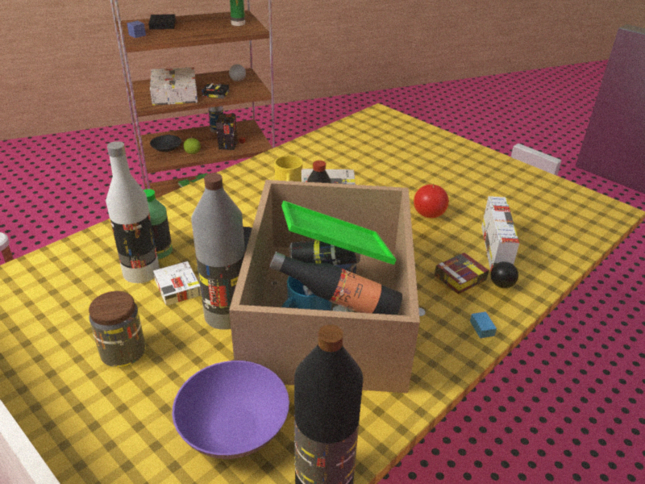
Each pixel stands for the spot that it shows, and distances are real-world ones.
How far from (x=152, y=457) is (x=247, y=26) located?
5.681 ft

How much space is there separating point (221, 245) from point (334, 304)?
29.3cm

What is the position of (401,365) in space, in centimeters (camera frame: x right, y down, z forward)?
(13.1, 20.6, 100.2)

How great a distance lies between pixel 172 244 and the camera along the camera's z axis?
1.364 meters

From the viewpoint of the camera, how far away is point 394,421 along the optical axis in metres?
0.995

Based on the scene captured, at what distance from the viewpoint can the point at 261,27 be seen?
2.228 metres

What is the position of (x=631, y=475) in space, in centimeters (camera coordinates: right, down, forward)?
(95.4, 72.0, 186.0)

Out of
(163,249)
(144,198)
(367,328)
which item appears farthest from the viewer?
(163,249)

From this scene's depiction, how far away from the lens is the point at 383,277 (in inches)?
50.55

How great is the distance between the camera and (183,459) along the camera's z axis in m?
0.930

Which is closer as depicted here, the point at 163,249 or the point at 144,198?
the point at 144,198

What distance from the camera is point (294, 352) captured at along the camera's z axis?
100.2cm

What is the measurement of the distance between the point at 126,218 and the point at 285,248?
35.8 centimetres

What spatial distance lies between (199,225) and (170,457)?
0.373 m

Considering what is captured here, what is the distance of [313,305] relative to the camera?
112.9cm

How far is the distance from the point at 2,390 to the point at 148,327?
26.3 centimetres

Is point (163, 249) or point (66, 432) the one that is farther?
point (163, 249)

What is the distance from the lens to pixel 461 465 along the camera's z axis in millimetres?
1873

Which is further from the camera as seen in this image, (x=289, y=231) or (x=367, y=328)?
(x=289, y=231)

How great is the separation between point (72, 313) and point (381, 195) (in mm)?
662

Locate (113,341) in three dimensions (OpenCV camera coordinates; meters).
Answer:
(-0.357, 0.170, 1.029)

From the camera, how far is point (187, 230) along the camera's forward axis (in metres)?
1.410

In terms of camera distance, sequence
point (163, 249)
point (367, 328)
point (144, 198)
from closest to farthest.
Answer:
point (367, 328)
point (144, 198)
point (163, 249)
